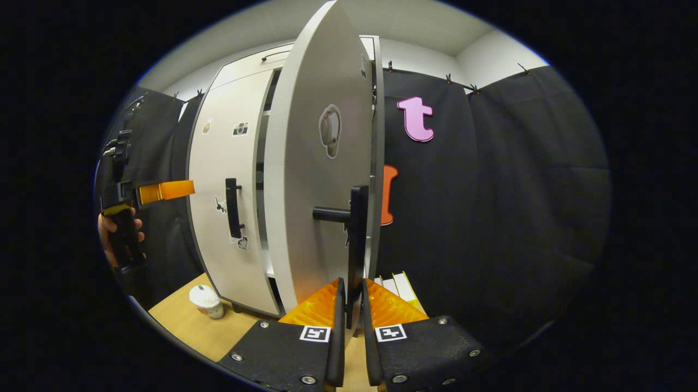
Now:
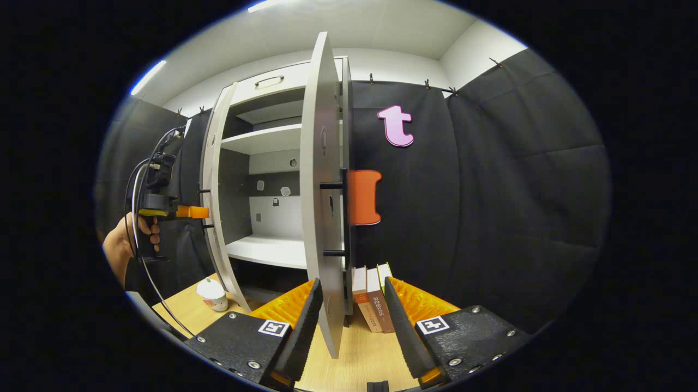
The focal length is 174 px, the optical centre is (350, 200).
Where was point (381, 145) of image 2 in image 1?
[400, 138]
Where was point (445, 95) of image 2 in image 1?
[466, 91]
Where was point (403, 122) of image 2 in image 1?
[424, 115]
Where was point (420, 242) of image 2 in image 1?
[431, 246]
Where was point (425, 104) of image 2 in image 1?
[447, 99]
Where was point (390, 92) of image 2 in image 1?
[410, 82]
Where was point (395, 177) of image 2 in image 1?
[412, 175]
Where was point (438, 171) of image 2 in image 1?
[457, 172]
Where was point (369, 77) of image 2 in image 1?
[389, 65]
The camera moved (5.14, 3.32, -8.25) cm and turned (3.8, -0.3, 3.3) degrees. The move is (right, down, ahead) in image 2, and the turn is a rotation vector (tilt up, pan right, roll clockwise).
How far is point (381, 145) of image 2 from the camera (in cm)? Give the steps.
In image 1: (400, 138)
Lens distortion: too large to triangulate
Depth ≈ 80.1 cm
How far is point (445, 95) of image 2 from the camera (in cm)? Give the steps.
In image 1: (466, 91)
Lens distortion: too large to triangulate
Depth ≈ 78.7 cm
